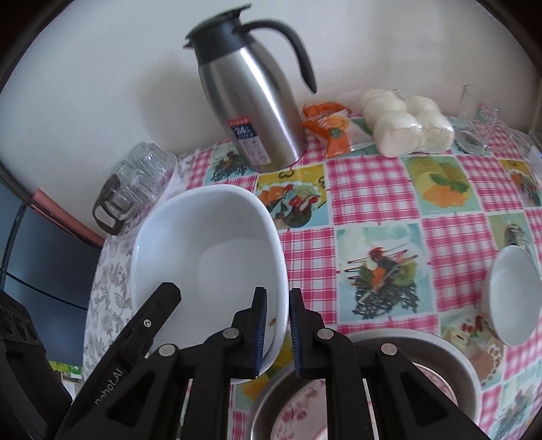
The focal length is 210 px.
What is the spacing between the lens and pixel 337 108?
31.7 centimetres

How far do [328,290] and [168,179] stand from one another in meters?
0.434

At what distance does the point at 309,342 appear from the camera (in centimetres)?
7.2

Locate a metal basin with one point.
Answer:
(440, 345)

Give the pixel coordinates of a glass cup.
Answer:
(474, 125)

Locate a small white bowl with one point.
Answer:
[515,294]

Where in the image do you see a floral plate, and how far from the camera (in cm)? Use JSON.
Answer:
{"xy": [294, 409], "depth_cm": 14.7}

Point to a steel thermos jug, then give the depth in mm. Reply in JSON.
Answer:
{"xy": [257, 112], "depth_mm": 251}

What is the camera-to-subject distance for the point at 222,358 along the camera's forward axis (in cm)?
6.3

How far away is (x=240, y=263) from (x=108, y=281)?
467 millimetres

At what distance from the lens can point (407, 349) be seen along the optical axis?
136 mm

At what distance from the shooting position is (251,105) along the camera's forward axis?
0.794 feet

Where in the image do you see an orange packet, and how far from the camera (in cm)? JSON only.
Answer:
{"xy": [332, 128], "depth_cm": 28.8}

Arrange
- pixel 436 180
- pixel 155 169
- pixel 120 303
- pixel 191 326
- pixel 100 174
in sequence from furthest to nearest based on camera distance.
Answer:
pixel 100 174
pixel 155 169
pixel 120 303
pixel 436 180
pixel 191 326

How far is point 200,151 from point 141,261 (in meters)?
0.430

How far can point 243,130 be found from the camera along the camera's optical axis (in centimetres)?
27.3

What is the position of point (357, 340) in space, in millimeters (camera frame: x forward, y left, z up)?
(155, -71, -88)

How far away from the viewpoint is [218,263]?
16.3cm

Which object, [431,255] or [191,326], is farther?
[431,255]

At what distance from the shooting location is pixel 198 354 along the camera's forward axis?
66mm

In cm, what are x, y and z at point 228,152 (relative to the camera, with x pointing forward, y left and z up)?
(42.0, 10.1, 18.9)

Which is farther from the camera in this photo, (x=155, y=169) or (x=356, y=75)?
(x=155, y=169)

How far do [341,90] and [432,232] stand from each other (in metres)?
0.332
